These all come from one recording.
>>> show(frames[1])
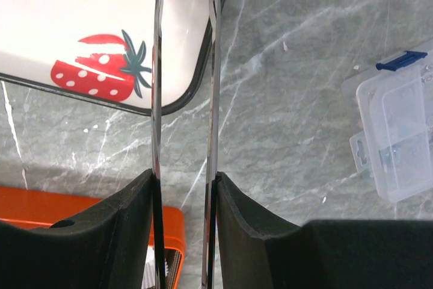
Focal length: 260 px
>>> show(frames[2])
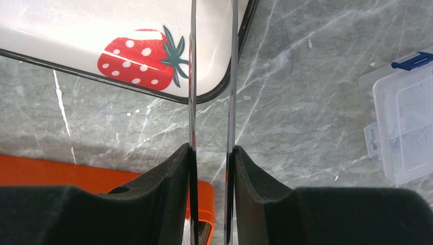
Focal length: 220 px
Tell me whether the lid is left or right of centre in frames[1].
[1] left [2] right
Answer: [2]
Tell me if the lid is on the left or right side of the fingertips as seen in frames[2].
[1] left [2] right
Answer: [2]
